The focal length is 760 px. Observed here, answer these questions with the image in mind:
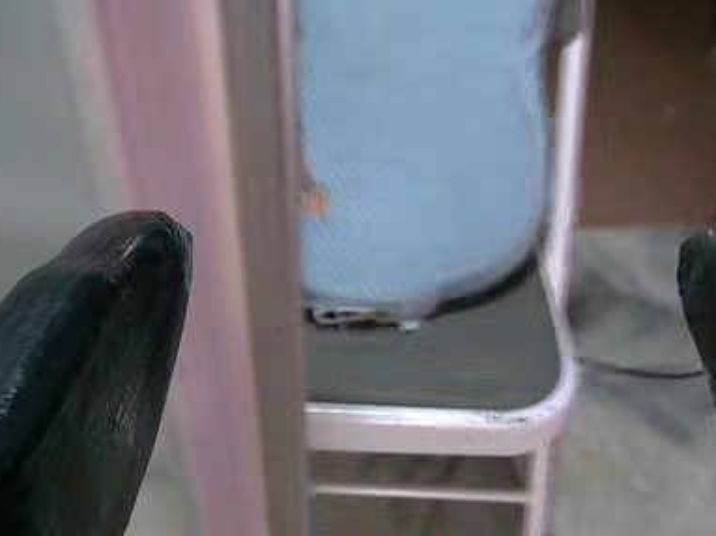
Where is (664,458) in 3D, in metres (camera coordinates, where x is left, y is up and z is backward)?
(-0.410, -0.254, -1.022)

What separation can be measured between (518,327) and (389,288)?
5.05 inches

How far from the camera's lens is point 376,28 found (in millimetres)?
608

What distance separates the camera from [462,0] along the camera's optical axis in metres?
0.612

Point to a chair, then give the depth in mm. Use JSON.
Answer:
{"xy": [432, 374], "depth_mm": 616}

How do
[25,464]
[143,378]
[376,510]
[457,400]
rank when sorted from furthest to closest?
1. [376,510]
2. [457,400]
3. [143,378]
4. [25,464]

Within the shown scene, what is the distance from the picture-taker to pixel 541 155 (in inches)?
25.21

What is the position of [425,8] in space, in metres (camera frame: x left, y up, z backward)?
(-0.056, 0.216, -0.610)

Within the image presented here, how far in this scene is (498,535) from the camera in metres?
0.940

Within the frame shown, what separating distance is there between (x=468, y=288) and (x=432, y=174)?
10.1 centimetres

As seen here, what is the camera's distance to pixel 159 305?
89 mm

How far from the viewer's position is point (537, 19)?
62.8cm

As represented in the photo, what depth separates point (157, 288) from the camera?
89 millimetres

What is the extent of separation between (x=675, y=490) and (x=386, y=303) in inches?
23.61

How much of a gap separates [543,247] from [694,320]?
592 mm

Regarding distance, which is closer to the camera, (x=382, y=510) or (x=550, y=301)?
(x=550, y=301)

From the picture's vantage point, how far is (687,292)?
100mm

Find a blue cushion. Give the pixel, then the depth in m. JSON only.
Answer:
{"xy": [406, 77], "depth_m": 0.616}

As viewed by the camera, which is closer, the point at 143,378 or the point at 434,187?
the point at 143,378
